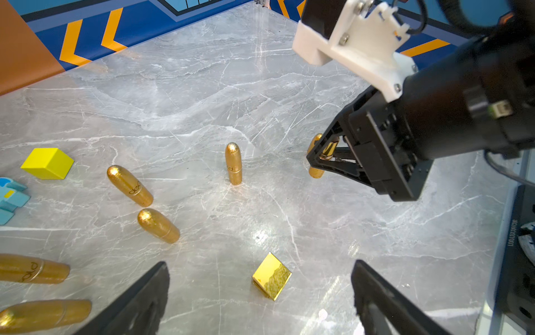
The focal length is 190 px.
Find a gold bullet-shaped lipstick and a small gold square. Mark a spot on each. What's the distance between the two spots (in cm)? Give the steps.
Gold bullet-shaped lipstick: pixel (123, 179), depth ≈ 19.3 cm
Small gold square: pixel (272, 275), depth ≈ 14.4 cm
Gap across the image ≈ 16.3 cm
Depth gap = 19.3 − 14.4 = 4.9 cm
Distance = √(gap across the image² + depth gap²) = √(16.3² + 4.9²) = 17.0 cm
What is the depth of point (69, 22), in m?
0.370
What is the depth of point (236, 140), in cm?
30.3
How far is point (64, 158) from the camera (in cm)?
25.6
